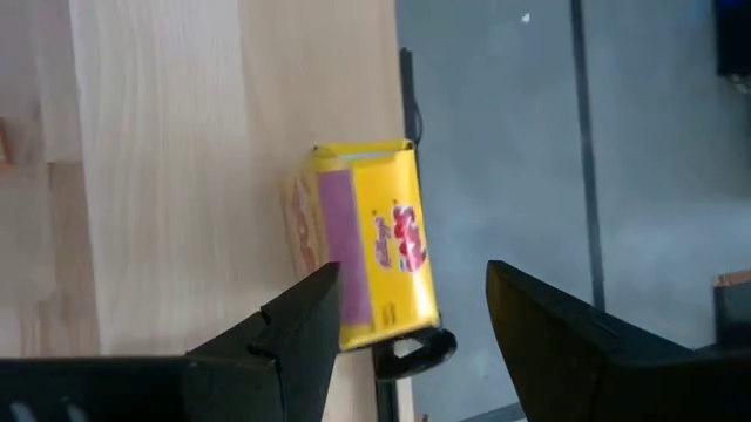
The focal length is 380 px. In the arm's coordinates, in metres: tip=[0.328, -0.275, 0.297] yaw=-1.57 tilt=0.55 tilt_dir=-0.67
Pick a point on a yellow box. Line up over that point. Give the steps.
Yellow box: pixel (353, 210)
Where the gripper would land: (384, 269)
Offset right in the image ≈ -0.011 m
Offset up in the image ≈ 0.021 m
Image right, in the arm's axes = (cos(yaw), sin(yaw)) = (cos(-1.57), sin(-1.57)) = (0.001, -1.000)
Image up, in the arm's axes = (-sin(yaw), cos(yaw)) = (1.000, 0.001)
Move = offset right × image right + offset up × image up = -0.011 × (0.001, -1.000) + 0.021 × (1.000, 0.001) = (0.021, 0.011) m
New position = tip + move = (0.328, -0.275) + (0.021, 0.011) = (0.349, -0.264) m
Distance to move = √(0.021² + 0.011²) = 0.024 m
Already lined up (within 0.02 m)? 0.024 ≥ 0.02, so no
